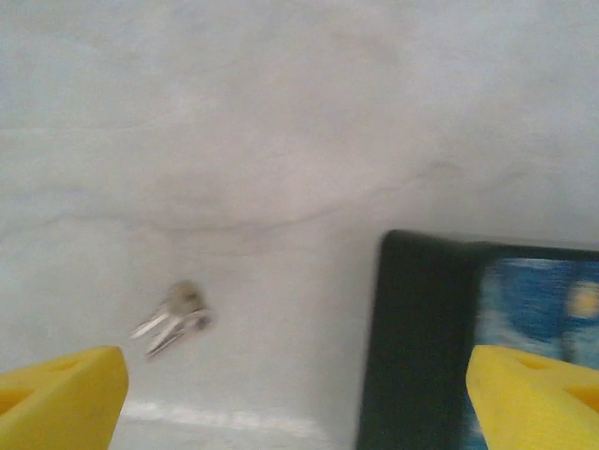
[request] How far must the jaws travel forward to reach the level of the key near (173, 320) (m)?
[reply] 0.086m
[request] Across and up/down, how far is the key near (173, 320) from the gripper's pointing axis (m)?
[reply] left: 0.065m, then down: 0.058m
